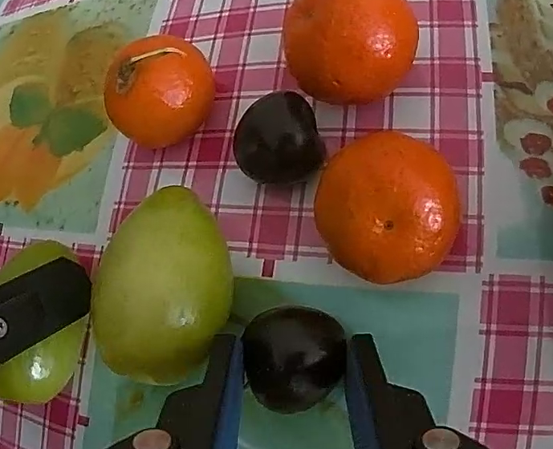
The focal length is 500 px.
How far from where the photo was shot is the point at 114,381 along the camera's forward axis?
0.149 m

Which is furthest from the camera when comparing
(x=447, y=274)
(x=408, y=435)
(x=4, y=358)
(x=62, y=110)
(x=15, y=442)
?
(x=62, y=110)

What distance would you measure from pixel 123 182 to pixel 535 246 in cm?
13.6

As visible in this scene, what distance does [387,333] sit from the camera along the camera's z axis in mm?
128

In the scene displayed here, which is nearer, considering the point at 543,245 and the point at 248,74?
the point at 543,245

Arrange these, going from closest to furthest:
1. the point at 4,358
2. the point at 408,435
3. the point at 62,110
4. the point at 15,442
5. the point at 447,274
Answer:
the point at 408,435 < the point at 4,358 < the point at 447,274 < the point at 15,442 < the point at 62,110

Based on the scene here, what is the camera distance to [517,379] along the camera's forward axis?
0.370 ft

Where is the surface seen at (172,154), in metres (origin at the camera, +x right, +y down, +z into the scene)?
(-0.036, -0.024, 0.166)

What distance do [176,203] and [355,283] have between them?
54 mm

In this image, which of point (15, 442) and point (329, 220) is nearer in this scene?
point (329, 220)

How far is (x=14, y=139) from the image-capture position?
0.197 m

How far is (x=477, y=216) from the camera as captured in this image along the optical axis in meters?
0.128

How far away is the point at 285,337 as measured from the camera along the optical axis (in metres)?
0.115

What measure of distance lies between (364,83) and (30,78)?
164 mm

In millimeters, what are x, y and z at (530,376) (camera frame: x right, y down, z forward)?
(66, 40, 112)

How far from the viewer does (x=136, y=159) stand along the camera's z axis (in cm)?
17.0

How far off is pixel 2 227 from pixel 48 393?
0.085 m

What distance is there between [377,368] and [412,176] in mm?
43

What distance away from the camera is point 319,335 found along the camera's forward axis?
0.116 m

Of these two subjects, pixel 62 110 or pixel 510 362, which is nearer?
pixel 510 362

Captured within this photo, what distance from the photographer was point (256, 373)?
0.116 metres

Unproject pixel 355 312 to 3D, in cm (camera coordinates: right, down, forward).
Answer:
(2.2, 2.4, 13.2)

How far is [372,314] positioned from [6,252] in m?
0.146
